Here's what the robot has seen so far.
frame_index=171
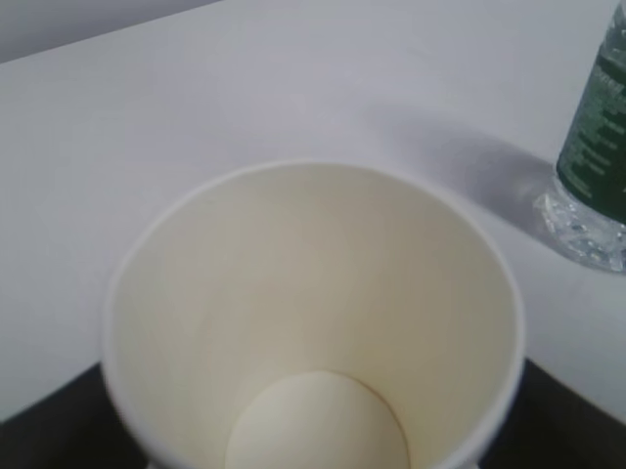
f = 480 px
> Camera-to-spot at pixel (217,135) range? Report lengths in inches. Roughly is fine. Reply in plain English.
It's about 11 inches away.
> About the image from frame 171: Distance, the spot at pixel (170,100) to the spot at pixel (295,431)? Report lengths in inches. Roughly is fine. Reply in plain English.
Just about 9 inches.
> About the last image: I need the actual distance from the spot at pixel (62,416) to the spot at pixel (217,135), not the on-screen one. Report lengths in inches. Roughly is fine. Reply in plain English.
9 inches
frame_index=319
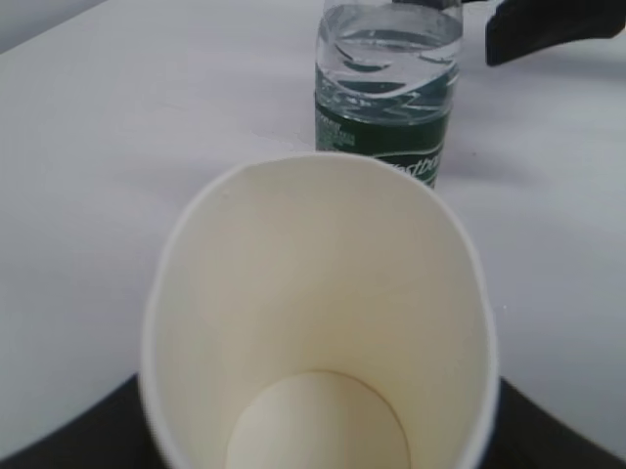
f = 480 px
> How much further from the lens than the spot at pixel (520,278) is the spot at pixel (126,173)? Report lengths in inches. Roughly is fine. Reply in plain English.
Roughly 3 inches farther from the camera.
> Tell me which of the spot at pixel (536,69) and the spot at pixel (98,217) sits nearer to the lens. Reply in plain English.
The nearer one is the spot at pixel (98,217).
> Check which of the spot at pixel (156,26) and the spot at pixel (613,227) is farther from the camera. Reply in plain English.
I'd go with the spot at pixel (156,26).
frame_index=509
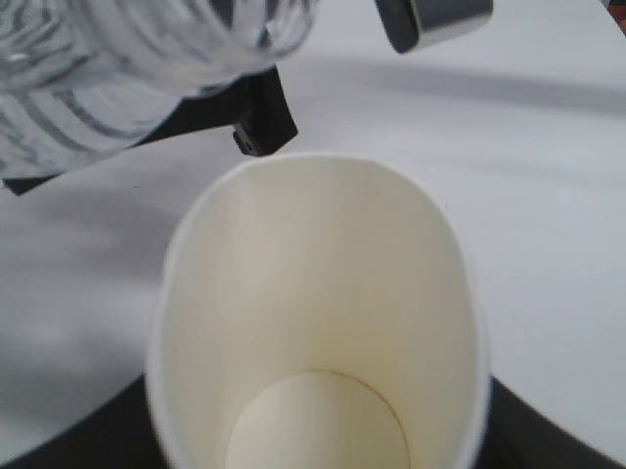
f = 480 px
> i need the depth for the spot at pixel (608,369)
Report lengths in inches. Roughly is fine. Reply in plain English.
Approximately 7 inches.
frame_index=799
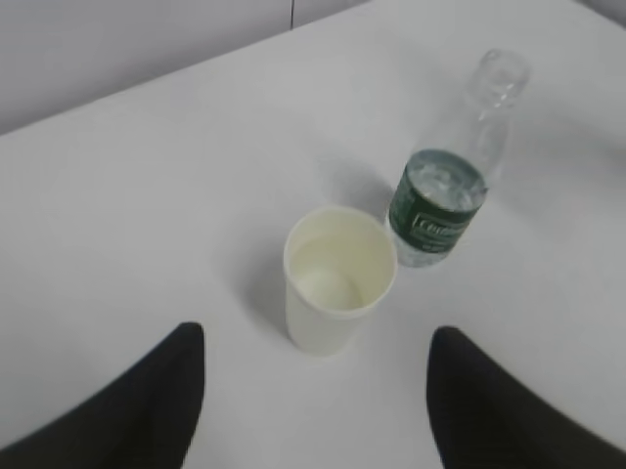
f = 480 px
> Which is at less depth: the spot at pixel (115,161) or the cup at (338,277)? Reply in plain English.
It looks like the cup at (338,277) is nearer.
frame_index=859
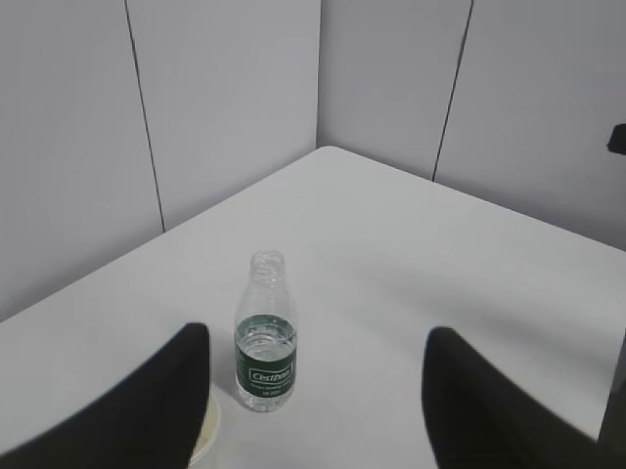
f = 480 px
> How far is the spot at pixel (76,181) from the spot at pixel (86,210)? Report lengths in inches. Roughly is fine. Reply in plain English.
Close to 2 inches.
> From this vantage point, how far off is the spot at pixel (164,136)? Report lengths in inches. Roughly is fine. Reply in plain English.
It's 28 inches away.
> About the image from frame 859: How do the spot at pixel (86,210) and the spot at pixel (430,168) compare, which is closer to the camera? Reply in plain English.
The spot at pixel (86,210) is closer to the camera.
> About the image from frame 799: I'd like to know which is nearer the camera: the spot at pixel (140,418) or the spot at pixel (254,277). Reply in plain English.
the spot at pixel (140,418)
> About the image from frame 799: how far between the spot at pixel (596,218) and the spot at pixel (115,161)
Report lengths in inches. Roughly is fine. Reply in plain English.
approx 18 inches
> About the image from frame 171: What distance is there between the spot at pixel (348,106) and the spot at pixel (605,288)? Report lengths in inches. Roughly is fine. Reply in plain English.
~7 inches
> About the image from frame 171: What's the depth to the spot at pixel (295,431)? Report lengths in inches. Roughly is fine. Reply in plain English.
About 6 inches from the camera.
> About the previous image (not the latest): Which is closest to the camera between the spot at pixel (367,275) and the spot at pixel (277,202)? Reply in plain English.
the spot at pixel (367,275)
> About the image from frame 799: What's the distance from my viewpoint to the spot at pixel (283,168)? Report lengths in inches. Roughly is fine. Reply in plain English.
It's roughly 18 inches from the lens.
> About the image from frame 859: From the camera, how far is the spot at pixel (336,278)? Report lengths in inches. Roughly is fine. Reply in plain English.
The spot at pixel (336,278) sits about 26 inches away.
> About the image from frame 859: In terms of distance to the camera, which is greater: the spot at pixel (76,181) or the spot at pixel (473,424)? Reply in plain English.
The farther one is the spot at pixel (76,181).
